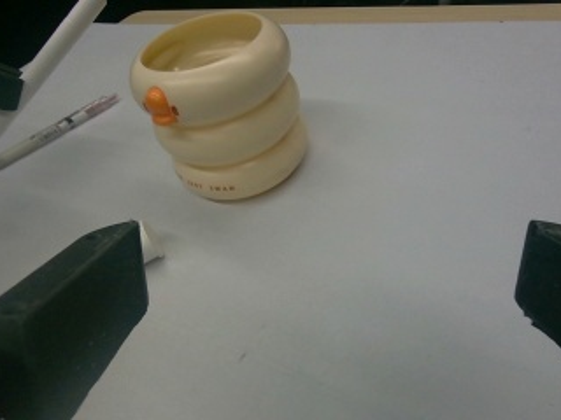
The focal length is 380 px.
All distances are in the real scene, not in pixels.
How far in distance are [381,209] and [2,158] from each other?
36.3cm

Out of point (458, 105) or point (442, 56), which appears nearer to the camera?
point (458, 105)

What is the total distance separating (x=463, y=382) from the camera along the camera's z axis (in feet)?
0.544

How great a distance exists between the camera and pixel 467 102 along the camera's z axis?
29.3 centimetres

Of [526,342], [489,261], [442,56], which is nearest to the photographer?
[526,342]

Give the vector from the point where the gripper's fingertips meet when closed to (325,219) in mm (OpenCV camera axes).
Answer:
(16, 0, 134)

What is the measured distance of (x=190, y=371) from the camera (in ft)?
0.651

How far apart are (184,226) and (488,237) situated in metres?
0.194

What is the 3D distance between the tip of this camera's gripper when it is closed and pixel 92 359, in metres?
0.066

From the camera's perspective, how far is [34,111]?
451mm

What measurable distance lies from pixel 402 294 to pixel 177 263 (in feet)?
0.460

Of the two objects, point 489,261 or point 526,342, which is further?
point 489,261

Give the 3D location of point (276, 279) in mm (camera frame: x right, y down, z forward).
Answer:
(-2, 41, 224)

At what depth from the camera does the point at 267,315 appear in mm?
209

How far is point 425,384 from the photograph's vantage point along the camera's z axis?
0.169m

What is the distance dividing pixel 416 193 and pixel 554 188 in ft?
0.265

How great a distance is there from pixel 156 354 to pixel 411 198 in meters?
0.177

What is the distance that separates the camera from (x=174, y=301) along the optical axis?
23.0 centimetres

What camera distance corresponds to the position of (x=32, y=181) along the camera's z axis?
0.352 m

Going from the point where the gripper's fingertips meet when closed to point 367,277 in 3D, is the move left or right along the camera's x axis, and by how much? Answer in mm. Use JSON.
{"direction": "right", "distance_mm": 36}

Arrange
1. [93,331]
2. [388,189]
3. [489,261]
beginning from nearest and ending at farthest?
[93,331]
[489,261]
[388,189]

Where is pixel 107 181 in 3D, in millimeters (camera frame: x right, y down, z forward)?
(-146, -25, 327)

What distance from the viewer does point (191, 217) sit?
0.901ft

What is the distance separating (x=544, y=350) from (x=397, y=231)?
9.3 cm

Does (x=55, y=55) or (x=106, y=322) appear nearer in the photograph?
(x=106, y=322)

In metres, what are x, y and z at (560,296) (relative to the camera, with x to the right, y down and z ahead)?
(0.056, 0.017, 0.074)

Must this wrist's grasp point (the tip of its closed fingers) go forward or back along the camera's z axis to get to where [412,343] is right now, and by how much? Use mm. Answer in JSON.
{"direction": "forward", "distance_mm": 70}
